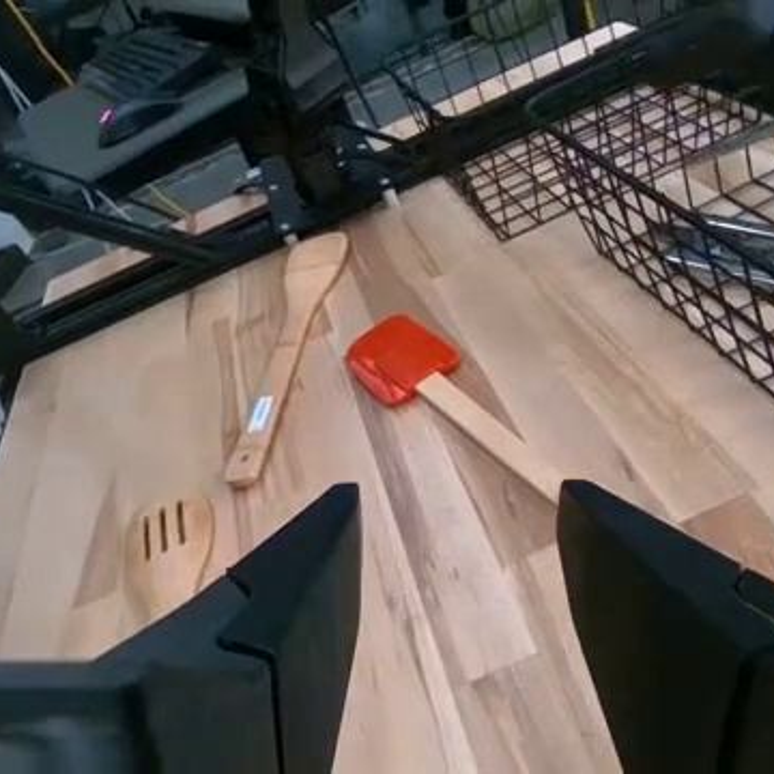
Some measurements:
the wooden handle seen at (437, 388) fingertip range: 35.5 cm
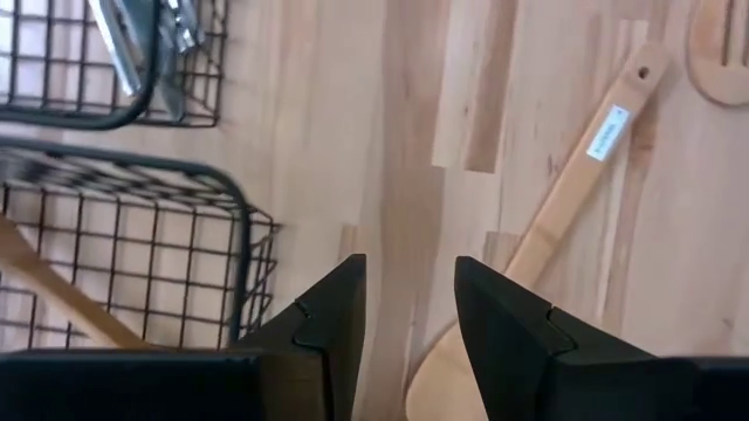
the pale wooden utensil seen at (442, 398) fingertip range: 19.5 cm
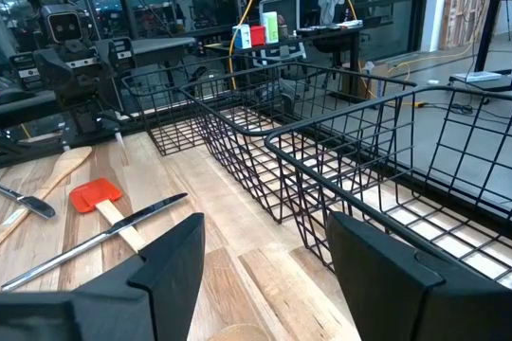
the silver knife seen at (144, 213) fingertip range: 31.6 cm
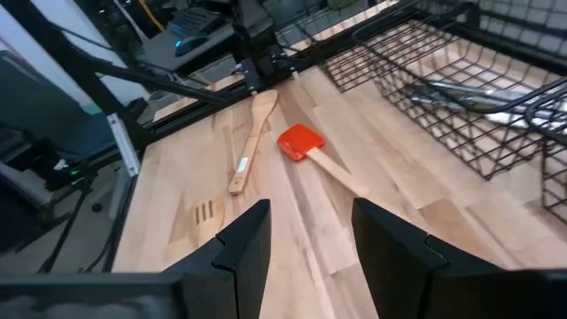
the wooden handle seen at (320, 158) fingertip range: 34.5 cm
